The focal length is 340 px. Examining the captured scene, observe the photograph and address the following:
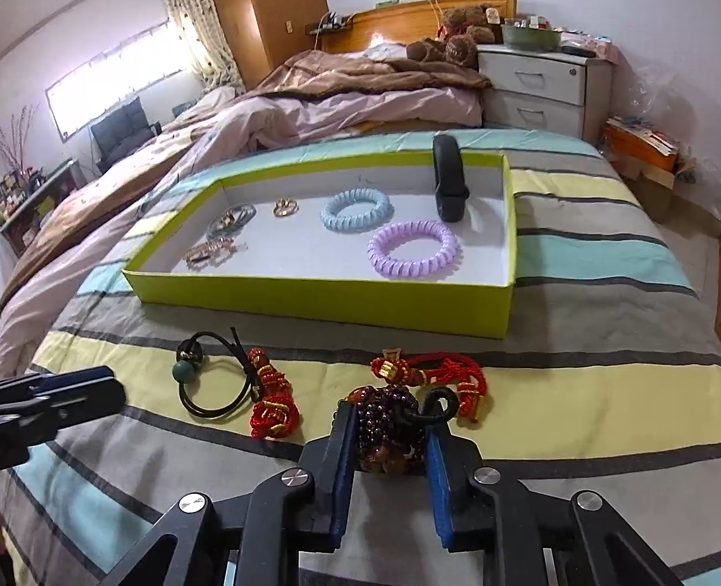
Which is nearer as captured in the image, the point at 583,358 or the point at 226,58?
the point at 583,358

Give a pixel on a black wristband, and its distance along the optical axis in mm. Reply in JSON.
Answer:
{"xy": [447, 177], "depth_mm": 197}

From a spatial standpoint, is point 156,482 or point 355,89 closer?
point 156,482

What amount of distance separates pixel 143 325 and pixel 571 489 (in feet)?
0.933

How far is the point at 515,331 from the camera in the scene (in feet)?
0.493

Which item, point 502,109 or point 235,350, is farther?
point 502,109

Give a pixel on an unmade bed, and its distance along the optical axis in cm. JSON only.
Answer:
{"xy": [333, 101], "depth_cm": 88.6}

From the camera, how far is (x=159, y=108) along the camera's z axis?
213.2 centimetres

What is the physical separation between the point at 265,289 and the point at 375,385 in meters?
0.076

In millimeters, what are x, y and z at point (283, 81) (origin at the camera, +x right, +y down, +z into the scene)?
(-486, -1286, 1732)

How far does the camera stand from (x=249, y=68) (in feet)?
6.872

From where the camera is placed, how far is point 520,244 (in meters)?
0.196

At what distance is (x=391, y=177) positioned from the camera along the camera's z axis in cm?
27.0

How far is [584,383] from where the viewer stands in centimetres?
12.2

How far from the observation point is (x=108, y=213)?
677 millimetres

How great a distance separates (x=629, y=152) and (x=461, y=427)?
1.331 metres

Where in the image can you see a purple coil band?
[414, 249]

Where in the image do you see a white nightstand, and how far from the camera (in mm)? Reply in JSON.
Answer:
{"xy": [544, 89], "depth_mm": 837}

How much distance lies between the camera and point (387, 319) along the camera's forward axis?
164mm

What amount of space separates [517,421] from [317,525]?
0.093 meters

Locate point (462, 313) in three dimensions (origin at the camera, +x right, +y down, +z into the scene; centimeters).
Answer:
(4.5, 0.9, 14.5)

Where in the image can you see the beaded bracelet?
[386, 426]

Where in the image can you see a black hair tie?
(213, 376)
